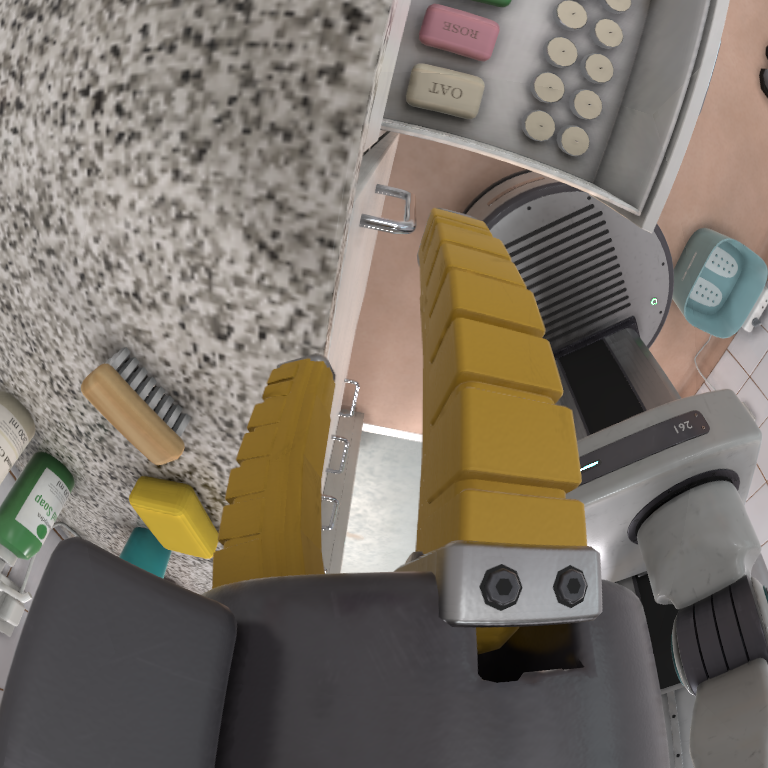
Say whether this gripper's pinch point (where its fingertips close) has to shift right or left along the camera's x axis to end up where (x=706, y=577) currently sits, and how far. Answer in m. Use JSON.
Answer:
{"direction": "right", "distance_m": 0.300}

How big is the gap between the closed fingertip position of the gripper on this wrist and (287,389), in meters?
0.045

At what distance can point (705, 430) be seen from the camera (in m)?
0.303

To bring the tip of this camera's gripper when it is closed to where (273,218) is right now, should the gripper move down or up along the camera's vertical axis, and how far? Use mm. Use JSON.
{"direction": "up", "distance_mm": 69}

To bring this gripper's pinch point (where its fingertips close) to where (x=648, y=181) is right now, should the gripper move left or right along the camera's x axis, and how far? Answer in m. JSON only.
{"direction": "right", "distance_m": 0.245}

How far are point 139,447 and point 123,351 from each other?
0.068 metres

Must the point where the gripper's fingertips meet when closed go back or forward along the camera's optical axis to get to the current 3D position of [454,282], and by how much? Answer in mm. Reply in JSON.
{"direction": "back", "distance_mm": 75}

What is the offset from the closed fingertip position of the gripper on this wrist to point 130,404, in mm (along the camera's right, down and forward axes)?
(-173, 24, 79)

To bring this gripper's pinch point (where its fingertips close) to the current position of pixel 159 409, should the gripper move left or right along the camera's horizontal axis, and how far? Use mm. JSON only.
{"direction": "left", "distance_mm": 166}

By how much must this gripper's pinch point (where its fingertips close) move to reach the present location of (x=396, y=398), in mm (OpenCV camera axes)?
(33, 61, 1225)

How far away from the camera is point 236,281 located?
19.9 cm

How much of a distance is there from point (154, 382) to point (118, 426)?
4.1 cm

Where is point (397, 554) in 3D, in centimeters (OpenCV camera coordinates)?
(7.7, 97.1, 212.2)

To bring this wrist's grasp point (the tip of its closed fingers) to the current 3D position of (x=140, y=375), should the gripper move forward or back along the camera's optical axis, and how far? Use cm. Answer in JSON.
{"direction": "forward", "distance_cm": 9.7}

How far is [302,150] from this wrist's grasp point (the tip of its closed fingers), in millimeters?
105

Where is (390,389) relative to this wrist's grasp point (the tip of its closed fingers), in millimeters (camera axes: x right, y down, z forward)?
(12, 29, 1201)

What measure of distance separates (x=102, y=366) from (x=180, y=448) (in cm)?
7.8

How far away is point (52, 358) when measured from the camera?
24.5 centimetres

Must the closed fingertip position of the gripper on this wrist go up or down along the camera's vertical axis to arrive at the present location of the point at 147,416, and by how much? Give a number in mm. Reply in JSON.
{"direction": "down", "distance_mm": 32}

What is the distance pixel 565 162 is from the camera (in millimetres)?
389
